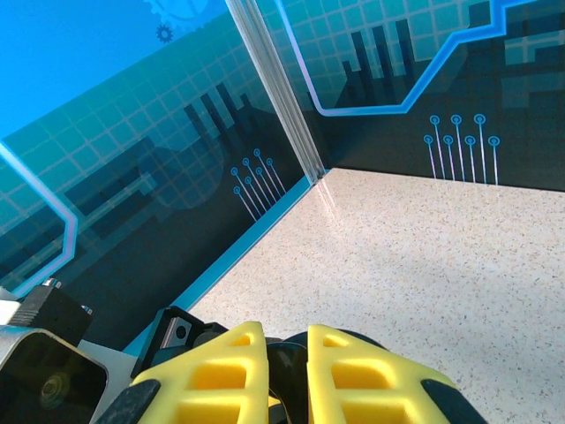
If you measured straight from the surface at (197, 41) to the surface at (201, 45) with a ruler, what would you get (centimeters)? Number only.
1.1
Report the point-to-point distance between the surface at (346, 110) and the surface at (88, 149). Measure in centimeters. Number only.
49.7
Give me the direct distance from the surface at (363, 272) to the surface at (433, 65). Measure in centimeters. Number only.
34.7
